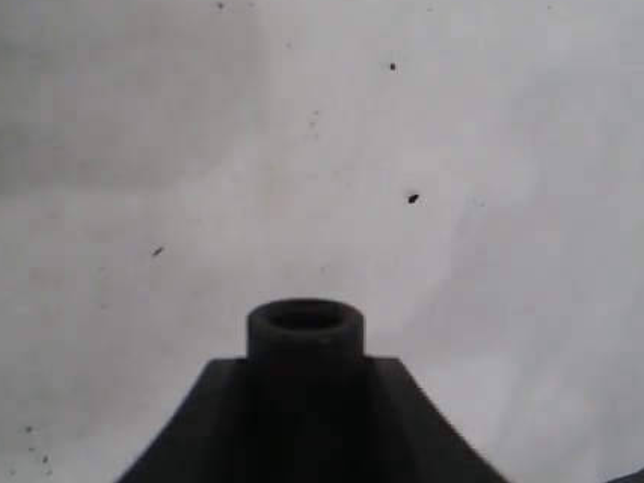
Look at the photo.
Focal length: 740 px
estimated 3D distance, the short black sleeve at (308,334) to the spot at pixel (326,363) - 0.2 inches.
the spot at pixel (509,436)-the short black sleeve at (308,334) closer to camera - The short black sleeve at (308,334).
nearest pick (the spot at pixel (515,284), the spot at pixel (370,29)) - The spot at pixel (370,29).
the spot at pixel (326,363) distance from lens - 4.2 inches.
